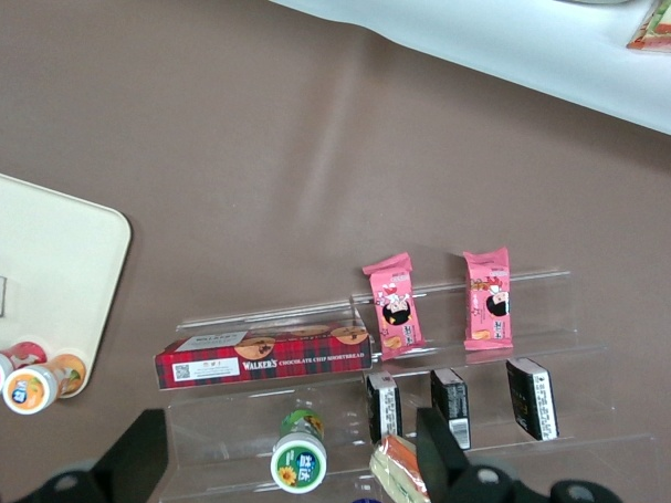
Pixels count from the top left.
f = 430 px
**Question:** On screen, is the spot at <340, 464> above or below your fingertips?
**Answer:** below

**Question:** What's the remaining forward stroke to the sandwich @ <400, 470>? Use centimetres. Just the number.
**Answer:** 22.5

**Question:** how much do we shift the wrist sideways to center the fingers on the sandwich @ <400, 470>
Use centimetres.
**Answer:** 8.3 right

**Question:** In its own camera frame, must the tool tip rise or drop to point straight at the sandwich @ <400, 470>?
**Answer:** down

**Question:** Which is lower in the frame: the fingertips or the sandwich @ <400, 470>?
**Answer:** the sandwich @ <400, 470>

